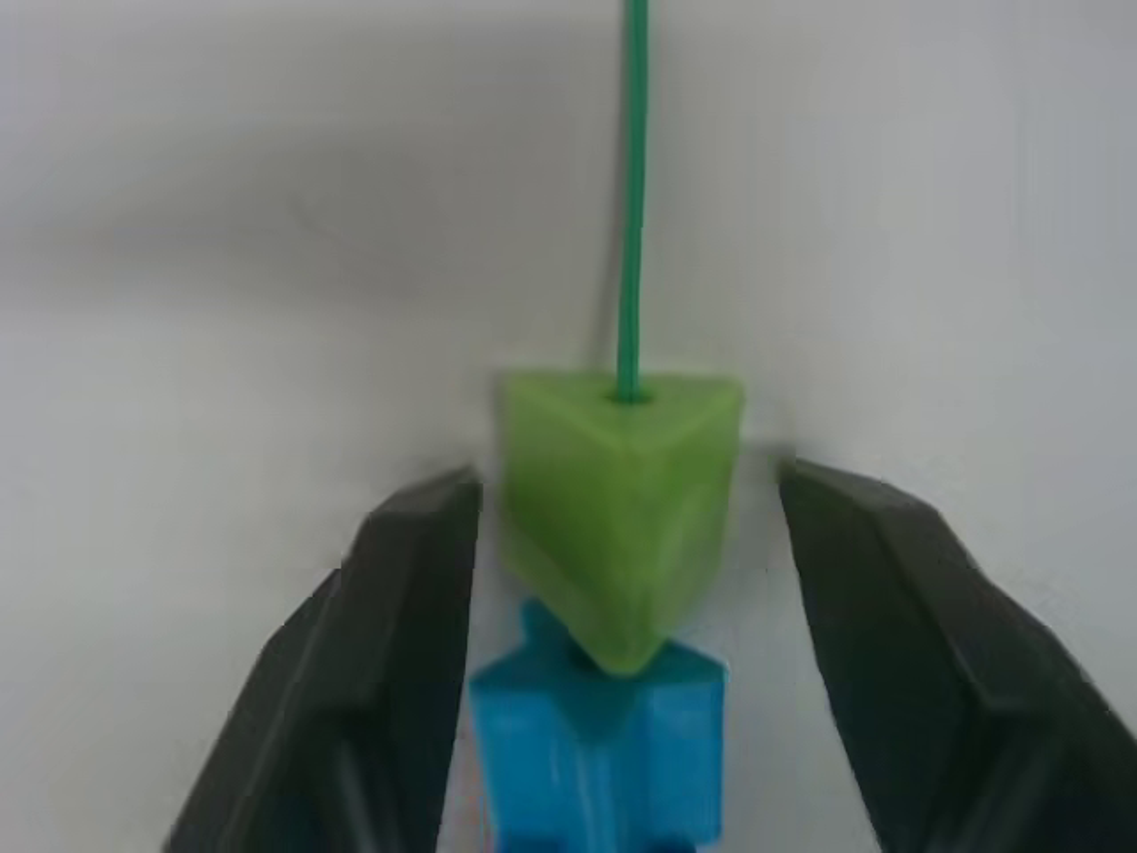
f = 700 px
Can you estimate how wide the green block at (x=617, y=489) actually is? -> approx. 2.9 cm
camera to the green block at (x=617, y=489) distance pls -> approx. 7.8 cm
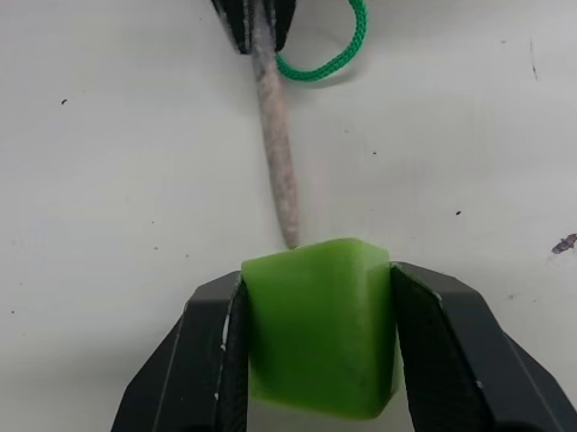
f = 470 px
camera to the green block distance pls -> approx. 8.2 cm
